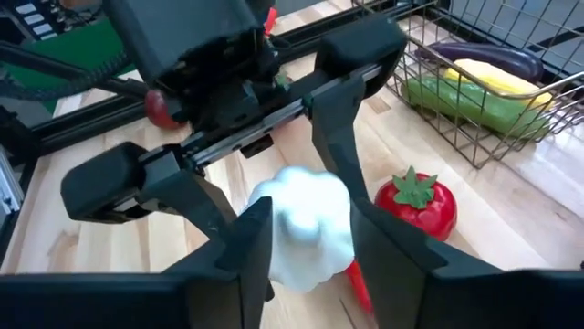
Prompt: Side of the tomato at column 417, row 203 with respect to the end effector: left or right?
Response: Right

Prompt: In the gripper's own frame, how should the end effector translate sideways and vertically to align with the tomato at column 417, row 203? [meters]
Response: Right 0.09 meters, down 0.06 meters

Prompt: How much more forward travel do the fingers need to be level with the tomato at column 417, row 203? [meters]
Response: Approximately 0.12 meters

